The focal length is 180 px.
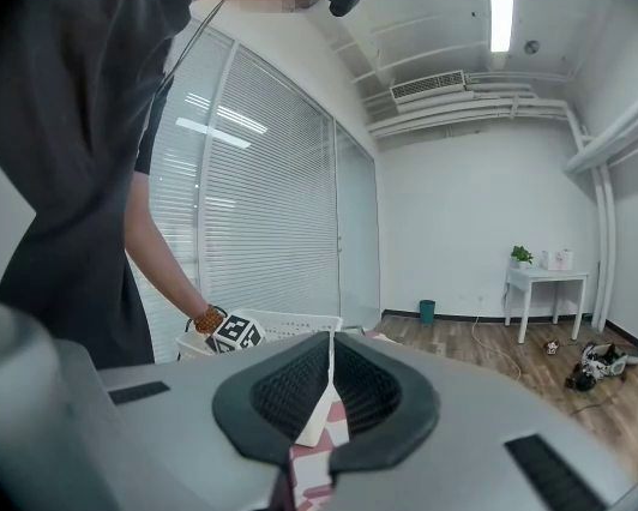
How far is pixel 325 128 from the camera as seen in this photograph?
1.455m

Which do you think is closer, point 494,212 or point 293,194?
point 293,194

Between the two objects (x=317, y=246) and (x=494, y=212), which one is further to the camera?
(x=494, y=212)

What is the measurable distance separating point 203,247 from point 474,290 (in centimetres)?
293.3

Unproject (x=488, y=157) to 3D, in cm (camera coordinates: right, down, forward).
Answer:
(229.8, -132.1, 166.7)

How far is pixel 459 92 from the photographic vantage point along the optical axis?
1330 millimetres

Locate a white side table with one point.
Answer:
(542, 274)

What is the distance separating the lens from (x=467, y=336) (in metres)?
1.683

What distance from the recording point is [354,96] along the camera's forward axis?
191.7 cm

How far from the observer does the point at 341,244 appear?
5.466 ft

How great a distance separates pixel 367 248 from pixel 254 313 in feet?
5.875

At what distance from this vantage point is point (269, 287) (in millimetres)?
1040

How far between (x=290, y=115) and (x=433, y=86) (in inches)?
71.21

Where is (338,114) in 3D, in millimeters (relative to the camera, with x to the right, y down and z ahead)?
(187, -1506, 1622)

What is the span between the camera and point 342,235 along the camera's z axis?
1.689m

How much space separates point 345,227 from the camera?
5.687 ft

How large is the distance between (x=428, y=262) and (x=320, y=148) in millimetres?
2072

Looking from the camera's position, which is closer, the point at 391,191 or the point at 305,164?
the point at 305,164
